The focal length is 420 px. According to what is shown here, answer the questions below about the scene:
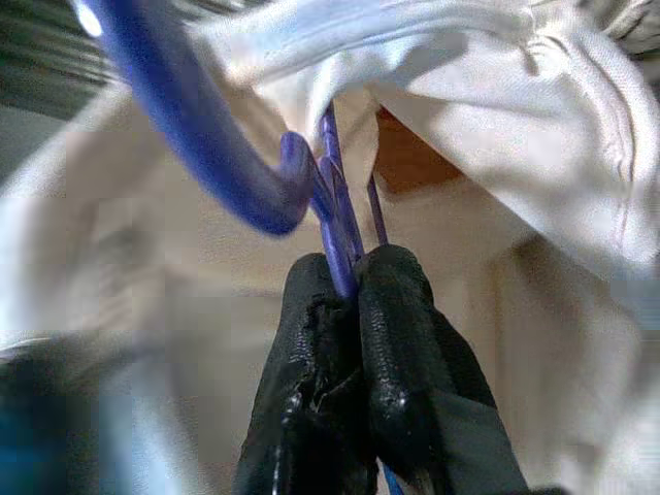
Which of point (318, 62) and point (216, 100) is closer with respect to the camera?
point (216, 100)

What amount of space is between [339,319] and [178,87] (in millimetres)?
43

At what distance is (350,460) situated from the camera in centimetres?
6.0

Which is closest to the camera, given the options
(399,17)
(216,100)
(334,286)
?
(216,100)

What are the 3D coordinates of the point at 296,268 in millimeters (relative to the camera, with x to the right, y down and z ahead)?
(-7, 5, 87)

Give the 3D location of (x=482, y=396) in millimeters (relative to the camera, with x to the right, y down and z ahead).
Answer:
(22, 22, 60)

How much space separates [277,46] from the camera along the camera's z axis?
0.117 metres

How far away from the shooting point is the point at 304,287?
76 millimetres

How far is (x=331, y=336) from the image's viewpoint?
67mm

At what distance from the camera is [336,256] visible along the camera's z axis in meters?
0.082

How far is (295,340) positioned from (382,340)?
0.013 metres

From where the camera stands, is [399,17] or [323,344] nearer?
[323,344]

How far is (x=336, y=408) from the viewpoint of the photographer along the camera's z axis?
0.199ft

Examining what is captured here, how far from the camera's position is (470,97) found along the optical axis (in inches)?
5.35

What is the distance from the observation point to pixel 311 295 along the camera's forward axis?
0.240ft

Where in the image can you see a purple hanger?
[195,125]

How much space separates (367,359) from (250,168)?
3.3cm

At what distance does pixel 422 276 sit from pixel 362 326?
0.017 meters
